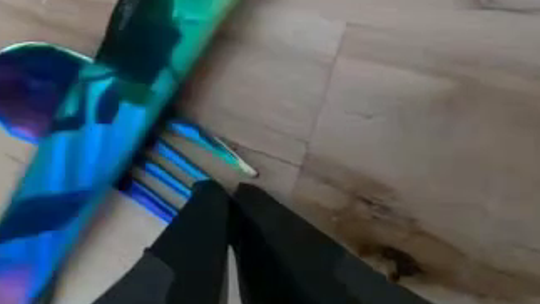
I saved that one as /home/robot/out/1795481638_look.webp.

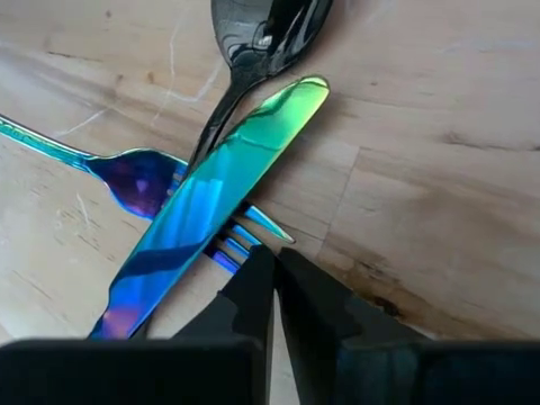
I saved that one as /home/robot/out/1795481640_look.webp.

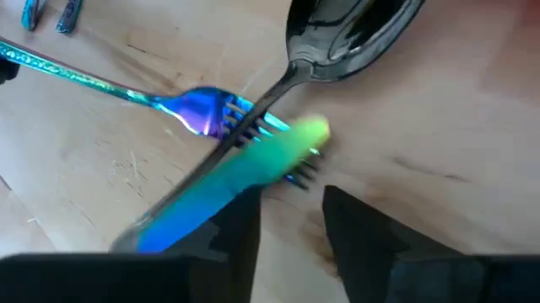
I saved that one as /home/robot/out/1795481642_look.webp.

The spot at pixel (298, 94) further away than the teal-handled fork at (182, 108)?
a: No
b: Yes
a: No

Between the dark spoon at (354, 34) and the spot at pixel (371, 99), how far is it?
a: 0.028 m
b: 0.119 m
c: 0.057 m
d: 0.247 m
a: 0.028 m

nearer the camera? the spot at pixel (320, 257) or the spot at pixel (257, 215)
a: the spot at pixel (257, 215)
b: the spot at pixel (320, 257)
a: the spot at pixel (257, 215)

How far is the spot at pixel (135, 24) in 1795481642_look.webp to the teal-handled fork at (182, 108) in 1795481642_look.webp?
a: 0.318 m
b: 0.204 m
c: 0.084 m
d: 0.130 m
c: 0.084 m

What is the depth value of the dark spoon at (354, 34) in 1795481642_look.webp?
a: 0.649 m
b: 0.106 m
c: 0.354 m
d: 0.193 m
b: 0.106 m

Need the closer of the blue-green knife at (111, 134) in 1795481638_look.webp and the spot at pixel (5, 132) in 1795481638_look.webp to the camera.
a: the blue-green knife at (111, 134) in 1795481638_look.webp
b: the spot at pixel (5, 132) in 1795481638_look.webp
a: the blue-green knife at (111, 134) in 1795481638_look.webp

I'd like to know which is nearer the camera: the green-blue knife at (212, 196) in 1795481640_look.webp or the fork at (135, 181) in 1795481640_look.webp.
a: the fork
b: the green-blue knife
b: the green-blue knife

